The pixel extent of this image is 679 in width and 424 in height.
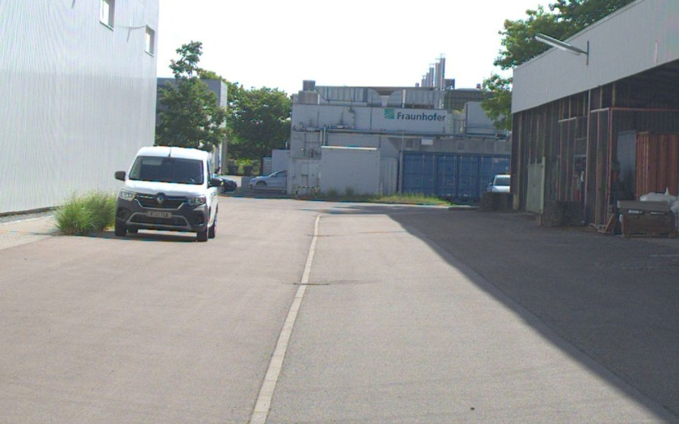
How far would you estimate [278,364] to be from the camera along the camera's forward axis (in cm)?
1711

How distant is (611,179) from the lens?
62.5 metres

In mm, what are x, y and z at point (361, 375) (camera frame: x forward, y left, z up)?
(16431, -166, -1203)

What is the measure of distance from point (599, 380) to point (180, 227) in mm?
26951

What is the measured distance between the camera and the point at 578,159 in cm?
7334

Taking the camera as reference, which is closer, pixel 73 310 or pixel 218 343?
pixel 218 343

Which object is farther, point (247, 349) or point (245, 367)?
point (247, 349)

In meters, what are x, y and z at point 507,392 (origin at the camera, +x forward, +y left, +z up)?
(15.21, -1.15, -1.23)

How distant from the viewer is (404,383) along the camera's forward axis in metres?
15.8

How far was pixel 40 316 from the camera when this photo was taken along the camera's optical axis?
2015 centimetres

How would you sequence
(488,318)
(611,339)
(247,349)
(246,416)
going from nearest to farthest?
(246,416), (247,349), (611,339), (488,318)

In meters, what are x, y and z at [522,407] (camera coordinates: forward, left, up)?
(14.21, -1.17, -1.24)

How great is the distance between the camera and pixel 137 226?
141ft

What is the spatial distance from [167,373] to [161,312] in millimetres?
6165

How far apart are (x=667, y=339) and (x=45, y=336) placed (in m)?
5.78

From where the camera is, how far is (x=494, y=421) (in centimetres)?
1340

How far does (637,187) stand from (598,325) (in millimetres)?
39944

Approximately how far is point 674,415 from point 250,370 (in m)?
3.96

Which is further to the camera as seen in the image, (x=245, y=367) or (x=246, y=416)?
(x=245, y=367)

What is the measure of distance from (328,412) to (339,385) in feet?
5.69

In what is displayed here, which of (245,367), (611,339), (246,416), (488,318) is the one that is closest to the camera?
(246,416)

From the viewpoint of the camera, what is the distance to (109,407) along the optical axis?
44.4 feet

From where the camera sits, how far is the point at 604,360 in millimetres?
17945
